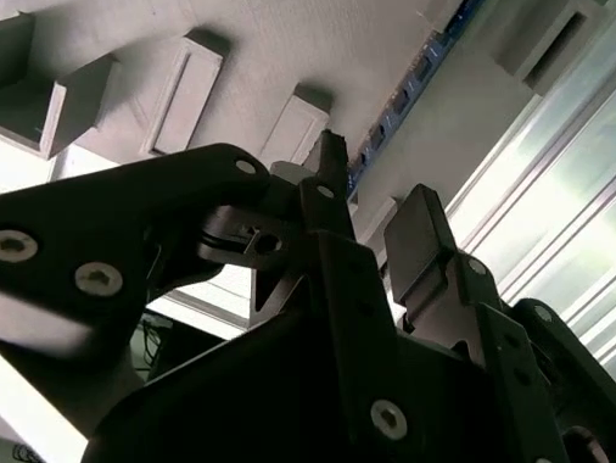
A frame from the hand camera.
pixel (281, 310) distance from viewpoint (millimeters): 104
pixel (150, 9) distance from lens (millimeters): 190
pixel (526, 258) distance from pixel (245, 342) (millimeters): 212
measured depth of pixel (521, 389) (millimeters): 82
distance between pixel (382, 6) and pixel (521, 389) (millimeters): 152
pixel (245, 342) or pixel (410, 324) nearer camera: pixel (245, 342)
